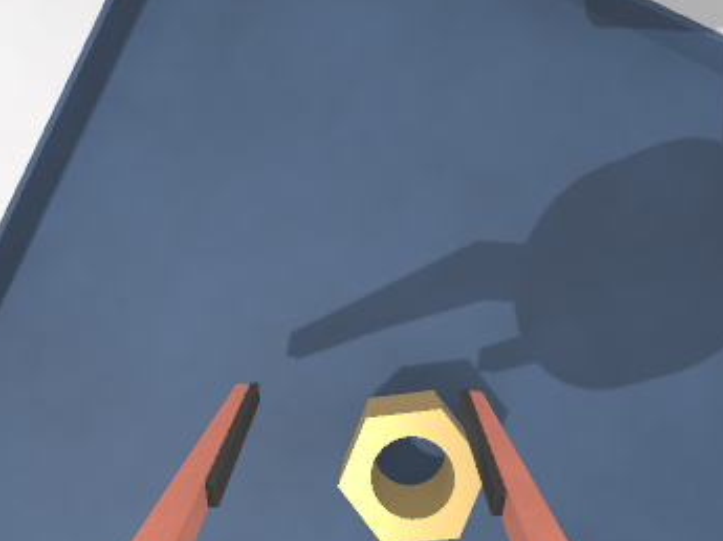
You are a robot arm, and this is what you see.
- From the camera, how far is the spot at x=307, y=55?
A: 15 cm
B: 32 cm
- A
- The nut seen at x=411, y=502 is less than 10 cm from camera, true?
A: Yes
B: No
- B
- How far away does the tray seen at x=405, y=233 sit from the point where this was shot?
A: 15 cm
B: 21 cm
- A
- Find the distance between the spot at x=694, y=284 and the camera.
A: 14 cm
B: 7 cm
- A
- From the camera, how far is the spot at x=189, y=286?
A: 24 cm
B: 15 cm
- B
